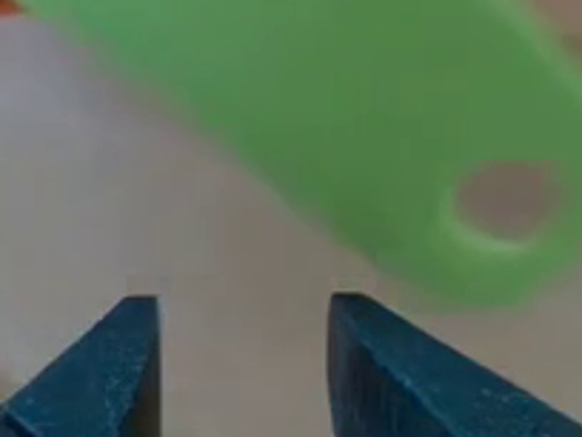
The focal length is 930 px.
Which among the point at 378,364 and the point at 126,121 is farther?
the point at 126,121

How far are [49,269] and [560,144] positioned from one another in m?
0.118

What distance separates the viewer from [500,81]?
9.9 cm

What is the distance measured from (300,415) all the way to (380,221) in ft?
0.263

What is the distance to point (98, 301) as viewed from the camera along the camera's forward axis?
0.186m

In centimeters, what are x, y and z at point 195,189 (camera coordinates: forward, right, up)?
(17.3, -1.8, 0.5)

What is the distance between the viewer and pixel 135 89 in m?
0.173

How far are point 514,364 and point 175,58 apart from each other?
0.090m

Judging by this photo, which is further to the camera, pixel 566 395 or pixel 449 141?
pixel 566 395

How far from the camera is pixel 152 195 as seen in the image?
0.579 feet

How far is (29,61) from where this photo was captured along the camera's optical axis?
0.583 ft

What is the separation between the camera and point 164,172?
0.573 ft

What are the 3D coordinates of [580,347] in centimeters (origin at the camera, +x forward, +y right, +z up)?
(16.0, 4.6, -2.1)

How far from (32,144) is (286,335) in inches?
2.49

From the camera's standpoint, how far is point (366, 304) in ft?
0.345

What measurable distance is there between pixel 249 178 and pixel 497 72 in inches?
3.04

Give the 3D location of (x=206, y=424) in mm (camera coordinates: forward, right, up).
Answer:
(184, -17, -40)

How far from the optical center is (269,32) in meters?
0.099

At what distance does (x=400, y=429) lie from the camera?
0.276 feet
